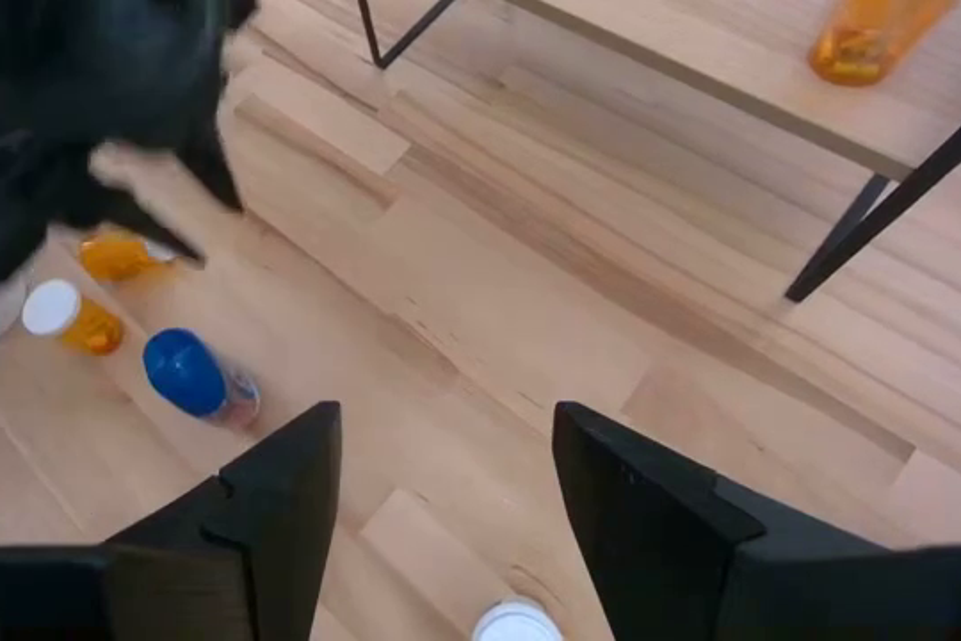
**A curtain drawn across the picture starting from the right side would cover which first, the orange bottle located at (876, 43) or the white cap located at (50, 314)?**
The orange bottle

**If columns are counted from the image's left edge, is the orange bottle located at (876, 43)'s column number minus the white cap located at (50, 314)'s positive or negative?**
Positive

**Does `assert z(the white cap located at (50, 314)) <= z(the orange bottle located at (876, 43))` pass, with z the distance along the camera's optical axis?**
No

